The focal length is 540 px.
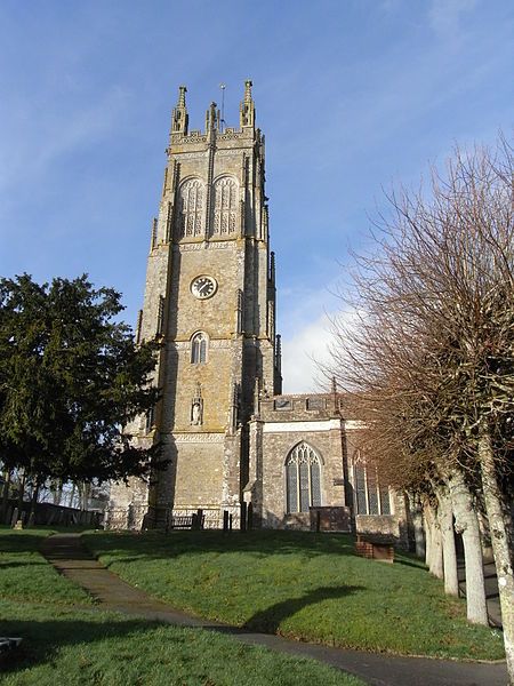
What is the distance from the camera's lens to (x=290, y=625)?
970 centimetres

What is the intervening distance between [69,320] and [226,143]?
94.4ft

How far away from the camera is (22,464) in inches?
667

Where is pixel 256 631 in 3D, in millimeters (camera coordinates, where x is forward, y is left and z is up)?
(9586, 10, -5164)

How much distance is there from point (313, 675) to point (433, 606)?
6.03 m

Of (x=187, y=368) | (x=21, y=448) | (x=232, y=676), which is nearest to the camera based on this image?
(x=232, y=676)

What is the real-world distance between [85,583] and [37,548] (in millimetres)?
6821

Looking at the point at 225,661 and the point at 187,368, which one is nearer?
the point at 225,661

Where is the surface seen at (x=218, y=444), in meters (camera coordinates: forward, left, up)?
(32.47, 2.32, -6.13)

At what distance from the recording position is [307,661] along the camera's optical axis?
23.1 feet

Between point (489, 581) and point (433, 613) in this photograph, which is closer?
point (433, 613)

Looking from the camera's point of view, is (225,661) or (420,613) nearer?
(225,661)

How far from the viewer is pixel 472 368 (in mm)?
7477

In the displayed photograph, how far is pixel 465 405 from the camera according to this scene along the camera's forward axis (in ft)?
25.0

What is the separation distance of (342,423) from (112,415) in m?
14.7

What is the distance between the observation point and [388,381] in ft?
29.4

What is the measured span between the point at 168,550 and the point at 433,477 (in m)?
8.66

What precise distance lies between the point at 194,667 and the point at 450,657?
15.3 feet

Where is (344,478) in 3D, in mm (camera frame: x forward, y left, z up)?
(27125, -4427, -6857)

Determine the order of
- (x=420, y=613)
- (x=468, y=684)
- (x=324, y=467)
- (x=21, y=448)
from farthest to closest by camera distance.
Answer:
1. (x=324, y=467)
2. (x=21, y=448)
3. (x=420, y=613)
4. (x=468, y=684)

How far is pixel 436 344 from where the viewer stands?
7988mm

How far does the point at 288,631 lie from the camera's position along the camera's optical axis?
9.55 metres

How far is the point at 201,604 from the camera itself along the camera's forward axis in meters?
11.0
